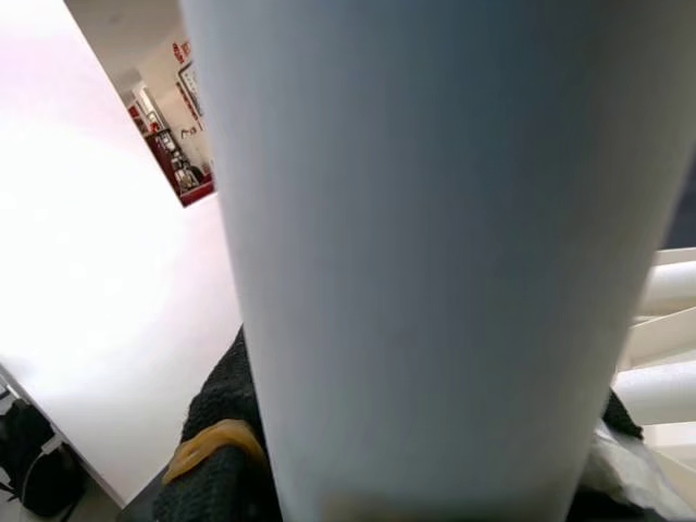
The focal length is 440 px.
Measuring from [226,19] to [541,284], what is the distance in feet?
0.14

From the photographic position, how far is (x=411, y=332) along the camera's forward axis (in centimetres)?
4.8

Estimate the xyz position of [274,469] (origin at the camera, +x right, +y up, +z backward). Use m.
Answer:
(-0.011, -0.030, -0.063)

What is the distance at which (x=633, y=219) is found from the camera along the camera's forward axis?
0.153ft

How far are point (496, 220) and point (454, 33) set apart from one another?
0.02m

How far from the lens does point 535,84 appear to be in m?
0.04

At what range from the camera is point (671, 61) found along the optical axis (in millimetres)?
41

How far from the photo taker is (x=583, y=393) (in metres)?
0.06

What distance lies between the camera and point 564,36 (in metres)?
0.04

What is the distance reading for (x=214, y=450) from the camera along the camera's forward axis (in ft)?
0.20

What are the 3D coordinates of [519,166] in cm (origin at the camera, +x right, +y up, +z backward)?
(1.6, 0.9, -4.1)

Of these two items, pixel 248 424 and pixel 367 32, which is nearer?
pixel 367 32

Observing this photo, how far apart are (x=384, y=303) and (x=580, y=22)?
32 millimetres

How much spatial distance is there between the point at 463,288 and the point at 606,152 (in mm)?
19

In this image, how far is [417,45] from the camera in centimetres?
3.8

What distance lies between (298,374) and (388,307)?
1.7cm

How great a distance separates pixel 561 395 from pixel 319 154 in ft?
0.14

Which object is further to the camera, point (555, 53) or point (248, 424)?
point (248, 424)

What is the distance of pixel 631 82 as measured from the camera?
41mm

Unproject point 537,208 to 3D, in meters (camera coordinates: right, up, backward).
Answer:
(0.019, 0.005, -0.043)
